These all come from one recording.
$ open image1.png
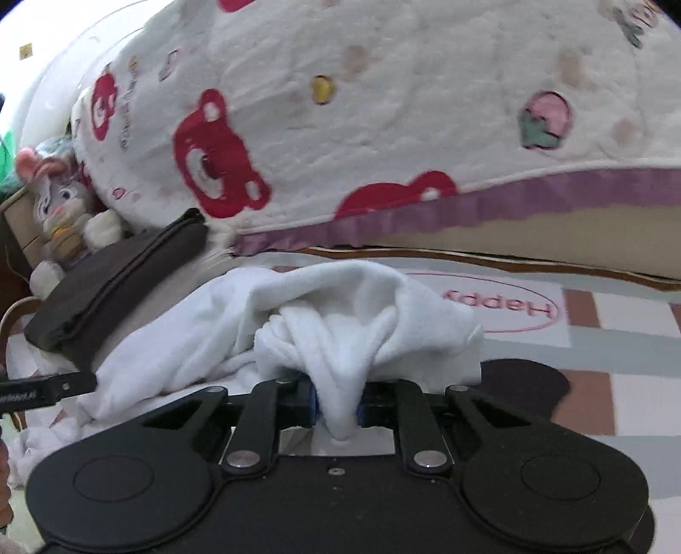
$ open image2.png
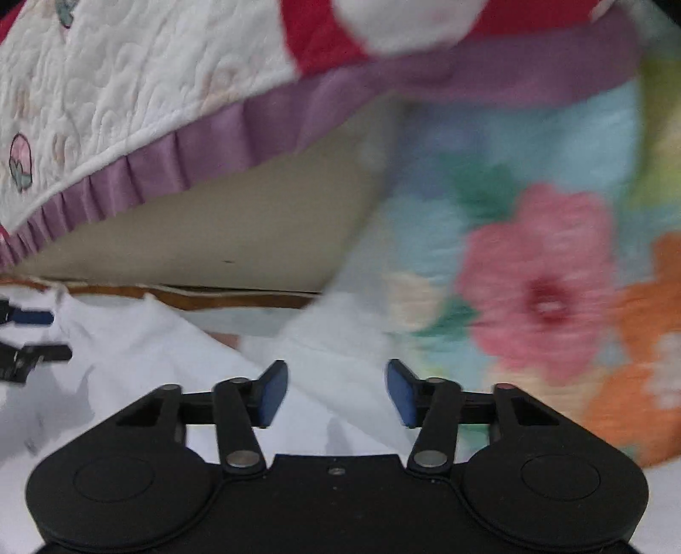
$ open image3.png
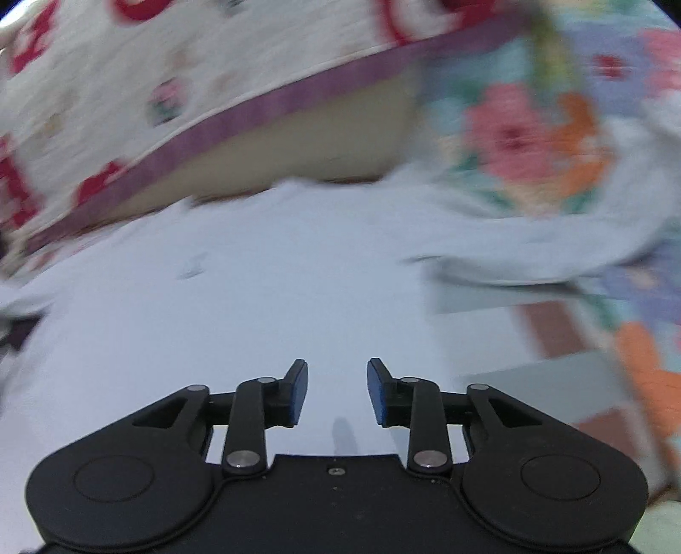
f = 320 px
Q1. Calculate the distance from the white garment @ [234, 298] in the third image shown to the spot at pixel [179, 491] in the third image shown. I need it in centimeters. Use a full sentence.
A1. distance from the white garment @ [234, 298] in the third image shown to the spot at pixel [179, 491] in the third image shown is roughly 31.0cm

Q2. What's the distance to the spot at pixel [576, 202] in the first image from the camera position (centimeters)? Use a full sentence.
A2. The spot at pixel [576, 202] in the first image lies at roughly 28.9cm from the camera.

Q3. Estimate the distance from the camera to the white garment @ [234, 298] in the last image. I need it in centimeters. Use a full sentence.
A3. The white garment @ [234, 298] in the last image is at a depth of 34.0cm.

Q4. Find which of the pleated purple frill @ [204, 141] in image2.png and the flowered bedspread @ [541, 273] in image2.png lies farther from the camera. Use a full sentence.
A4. Between the flowered bedspread @ [541, 273] in image2.png and the pleated purple frill @ [204, 141] in image2.png, the one that lies farther from the camera is the flowered bedspread.

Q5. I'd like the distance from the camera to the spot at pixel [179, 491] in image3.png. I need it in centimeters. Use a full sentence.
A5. Relative to the camera, the spot at pixel [179, 491] in image3.png sits at a depth of 4.3cm.

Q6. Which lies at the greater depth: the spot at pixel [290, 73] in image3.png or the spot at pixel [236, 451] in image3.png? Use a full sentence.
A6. Of the spot at pixel [290, 73] in image3.png and the spot at pixel [236, 451] in image3.png, the camera is farther from the spot at pixel [290, 73] in image3.png.

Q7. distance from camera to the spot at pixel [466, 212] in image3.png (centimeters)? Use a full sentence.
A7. The z-distance from the camera to the spot at pixel [466, 212] in image3.png is 43.0cm.

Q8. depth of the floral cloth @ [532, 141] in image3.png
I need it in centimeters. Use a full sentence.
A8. Measured from the camera, the floral cloth @ [532, 141] in image3.png is 35.5cm away.

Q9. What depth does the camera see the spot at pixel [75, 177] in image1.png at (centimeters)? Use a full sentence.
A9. The photo places the spot at pixel [75, 177] in image1.png at a depth of 66.2cm.

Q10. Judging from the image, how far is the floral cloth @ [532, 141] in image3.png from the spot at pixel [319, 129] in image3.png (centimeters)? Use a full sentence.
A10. Measured point to point, the floral cloth @ [532, 141] in image3.png and the spot at pixel [319, 129] in image3.png are 31.4cm apart.

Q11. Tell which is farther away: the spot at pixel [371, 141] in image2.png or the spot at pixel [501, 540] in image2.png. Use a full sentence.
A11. Of the spot at pixel [371, 141] in image2.png and the spot at pixel [501, 540] in image2.png, the more remote from the camera is the spot at pixel [371, 141] in image2.png.

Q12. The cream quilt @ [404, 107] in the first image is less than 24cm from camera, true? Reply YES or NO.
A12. NO

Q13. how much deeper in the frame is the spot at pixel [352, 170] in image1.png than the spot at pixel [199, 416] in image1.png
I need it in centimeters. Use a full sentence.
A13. Seen from the camera, the spot at pixel [352, 170] in image1.png lies further off than the spot at pixel [199, 416] in image1.png by about 34.4cm.

